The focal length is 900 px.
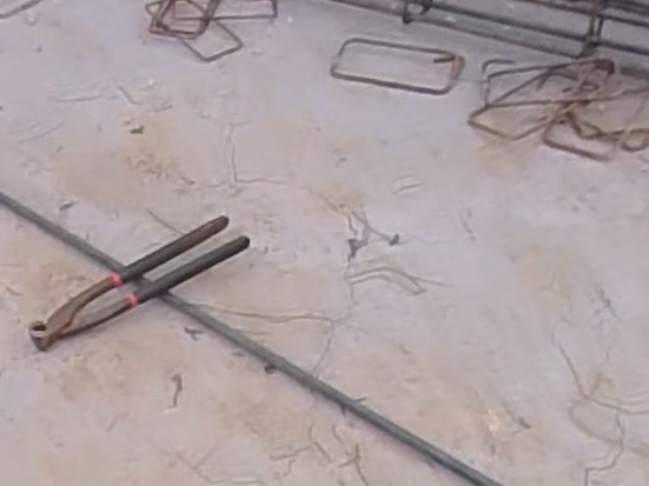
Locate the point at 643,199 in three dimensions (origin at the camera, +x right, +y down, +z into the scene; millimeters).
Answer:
(336, -46, 993)

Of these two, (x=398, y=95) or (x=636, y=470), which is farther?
(x=398, y=95)

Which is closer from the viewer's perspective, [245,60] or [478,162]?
[478,162]

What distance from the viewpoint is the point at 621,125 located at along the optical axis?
1.071 meters

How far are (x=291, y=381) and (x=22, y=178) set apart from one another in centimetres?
44.2

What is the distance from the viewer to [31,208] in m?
0.982

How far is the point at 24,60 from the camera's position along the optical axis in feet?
4.053

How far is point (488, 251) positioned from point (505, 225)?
0.146 feet

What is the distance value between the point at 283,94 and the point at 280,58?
92 millimetres

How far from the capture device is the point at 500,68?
1.154 m

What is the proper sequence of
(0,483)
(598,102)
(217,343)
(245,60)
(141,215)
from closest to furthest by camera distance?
(0,483) < (217,343) < (141,215) < (598,102) < (245,60)

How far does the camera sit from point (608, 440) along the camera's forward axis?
0.760m

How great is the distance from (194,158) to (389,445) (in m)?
0.447

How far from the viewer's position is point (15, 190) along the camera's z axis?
101.1 centimetres

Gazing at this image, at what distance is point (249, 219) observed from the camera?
3.177 ft

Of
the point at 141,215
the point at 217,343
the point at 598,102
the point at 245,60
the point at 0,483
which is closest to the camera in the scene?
the point at 0,483

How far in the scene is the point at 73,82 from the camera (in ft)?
3.922

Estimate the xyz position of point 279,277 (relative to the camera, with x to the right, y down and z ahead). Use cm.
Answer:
(-4.5, 3.4, 90.1)

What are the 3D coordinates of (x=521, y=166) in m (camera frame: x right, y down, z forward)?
(0.218, -0.086, 1.034)

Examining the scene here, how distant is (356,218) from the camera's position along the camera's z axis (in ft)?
3.156

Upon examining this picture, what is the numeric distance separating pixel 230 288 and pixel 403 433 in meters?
0.226

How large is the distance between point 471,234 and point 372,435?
0.276 meters
